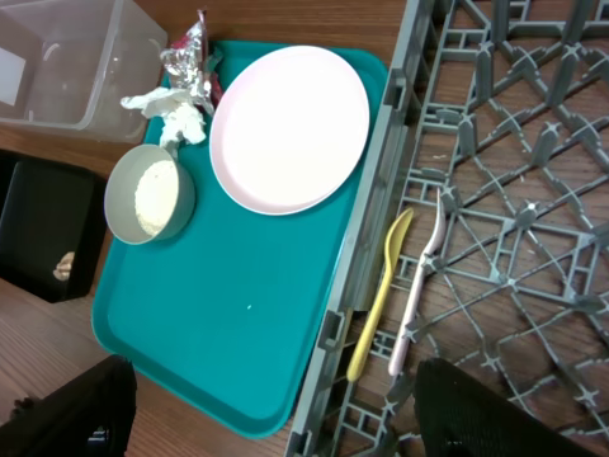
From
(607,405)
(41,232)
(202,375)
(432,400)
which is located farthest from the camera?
(41,232)

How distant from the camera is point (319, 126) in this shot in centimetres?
43.8

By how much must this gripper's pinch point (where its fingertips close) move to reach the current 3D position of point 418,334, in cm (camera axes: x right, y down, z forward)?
(10.4, 5.7, 26.7)

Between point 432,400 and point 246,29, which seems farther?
point 246,29

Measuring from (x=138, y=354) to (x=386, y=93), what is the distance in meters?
0.414

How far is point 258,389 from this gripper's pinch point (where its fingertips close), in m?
0.364

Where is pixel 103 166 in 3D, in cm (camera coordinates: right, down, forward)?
(-29.0, -8.9, 57.2)

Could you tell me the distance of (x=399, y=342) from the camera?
35.0 centimetres

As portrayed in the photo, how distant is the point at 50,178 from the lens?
61.3 centimetres

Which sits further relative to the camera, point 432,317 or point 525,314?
point 432,317

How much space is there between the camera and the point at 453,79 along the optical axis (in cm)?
38.5

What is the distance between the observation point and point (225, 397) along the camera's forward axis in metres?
0.444

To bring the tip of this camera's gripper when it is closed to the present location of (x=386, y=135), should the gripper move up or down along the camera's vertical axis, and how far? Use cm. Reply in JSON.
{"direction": "up", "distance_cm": 10.5}

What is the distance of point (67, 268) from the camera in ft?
1.799

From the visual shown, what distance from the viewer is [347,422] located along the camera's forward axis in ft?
1.238

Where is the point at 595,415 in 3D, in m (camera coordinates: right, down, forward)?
(0.211, 0.136, 0.314)

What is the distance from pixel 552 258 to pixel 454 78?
0.584ft

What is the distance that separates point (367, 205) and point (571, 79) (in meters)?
0.204

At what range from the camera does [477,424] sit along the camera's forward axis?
70 mm

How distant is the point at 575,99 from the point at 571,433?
0.260 metres

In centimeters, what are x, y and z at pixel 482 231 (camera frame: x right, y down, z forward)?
(15.0, 0.3, 35.9)

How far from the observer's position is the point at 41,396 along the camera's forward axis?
561 mm

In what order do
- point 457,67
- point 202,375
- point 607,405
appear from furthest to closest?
point 202,375 > point 457,67 > point 607,405

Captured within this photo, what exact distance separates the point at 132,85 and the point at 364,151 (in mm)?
311

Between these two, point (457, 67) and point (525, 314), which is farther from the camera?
point (457, 67)

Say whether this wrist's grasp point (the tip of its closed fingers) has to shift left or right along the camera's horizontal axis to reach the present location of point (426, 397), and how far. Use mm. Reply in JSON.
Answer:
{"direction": "right", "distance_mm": 34}

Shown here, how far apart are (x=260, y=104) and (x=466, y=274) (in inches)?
11.11
